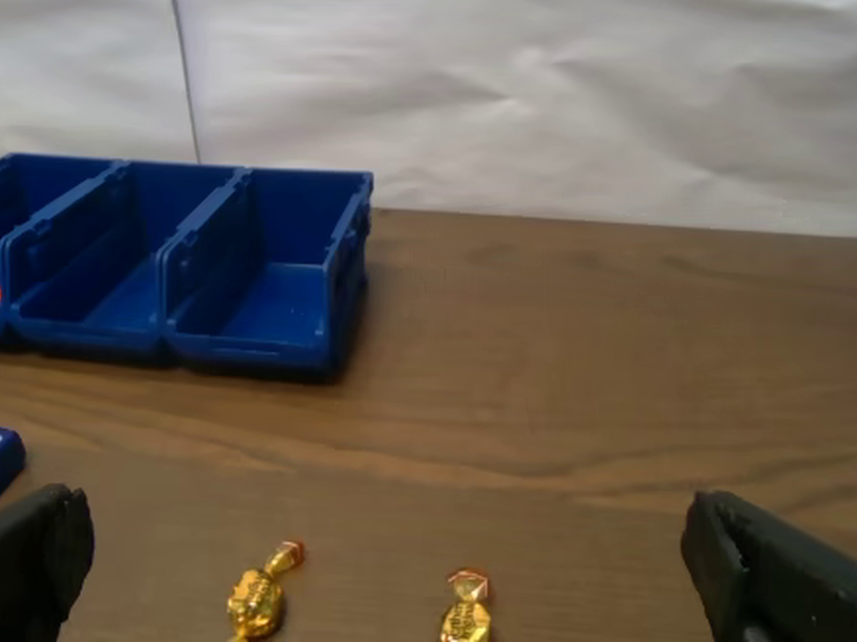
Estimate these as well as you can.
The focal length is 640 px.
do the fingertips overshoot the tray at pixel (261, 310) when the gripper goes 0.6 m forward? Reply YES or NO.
YES
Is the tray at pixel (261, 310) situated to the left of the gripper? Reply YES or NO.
YES
